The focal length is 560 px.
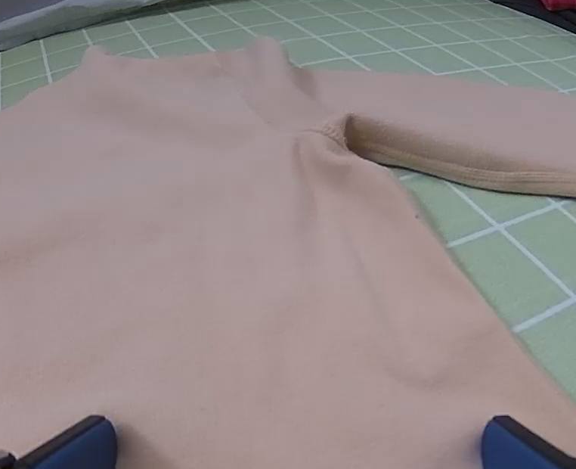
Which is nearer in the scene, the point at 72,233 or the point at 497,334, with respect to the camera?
the point at 497,334

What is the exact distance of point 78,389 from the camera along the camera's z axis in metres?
0.16

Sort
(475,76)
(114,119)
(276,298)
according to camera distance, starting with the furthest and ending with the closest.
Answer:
(475,76), (114,119), (276,298)

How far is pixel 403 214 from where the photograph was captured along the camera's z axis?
0.22 meters

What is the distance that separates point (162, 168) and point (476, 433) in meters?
0.18

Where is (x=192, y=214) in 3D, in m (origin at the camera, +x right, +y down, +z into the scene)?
(-0.039, -0.008, 0.230)

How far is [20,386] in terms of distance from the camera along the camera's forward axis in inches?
6.36

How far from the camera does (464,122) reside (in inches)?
11.42

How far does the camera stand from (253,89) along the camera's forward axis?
30.5 cm

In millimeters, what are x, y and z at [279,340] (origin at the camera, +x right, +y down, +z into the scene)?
(-3, 34, 180)

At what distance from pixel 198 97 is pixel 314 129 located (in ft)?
0.28

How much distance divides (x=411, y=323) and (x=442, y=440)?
46 millimetres

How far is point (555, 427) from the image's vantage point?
0.482ft

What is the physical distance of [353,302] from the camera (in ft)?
0.64

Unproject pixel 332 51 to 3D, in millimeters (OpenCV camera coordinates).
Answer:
(31, -131, 385)

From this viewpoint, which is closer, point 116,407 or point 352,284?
point 116,407

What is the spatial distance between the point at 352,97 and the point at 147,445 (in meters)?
0.23

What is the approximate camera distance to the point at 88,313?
0.19 meters

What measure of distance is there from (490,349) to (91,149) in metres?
0.21

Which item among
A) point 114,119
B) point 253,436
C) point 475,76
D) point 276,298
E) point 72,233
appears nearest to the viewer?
point 253,436

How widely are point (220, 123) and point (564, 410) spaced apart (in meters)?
0.21

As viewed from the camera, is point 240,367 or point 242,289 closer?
point 240,367

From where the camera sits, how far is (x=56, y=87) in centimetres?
32.9
